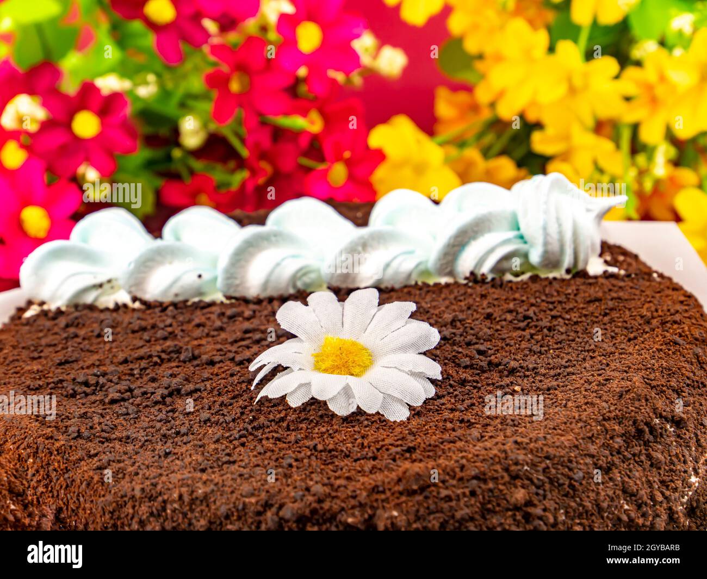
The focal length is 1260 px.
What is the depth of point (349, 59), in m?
0.37
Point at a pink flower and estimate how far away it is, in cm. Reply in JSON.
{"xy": [85, 131], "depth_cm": 36.0}
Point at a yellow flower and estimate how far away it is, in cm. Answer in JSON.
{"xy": [520, 71], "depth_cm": 36.4}
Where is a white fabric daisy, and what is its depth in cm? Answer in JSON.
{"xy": [352, 355], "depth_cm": 27.7}
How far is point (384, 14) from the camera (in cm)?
45.6
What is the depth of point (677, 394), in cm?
28.3
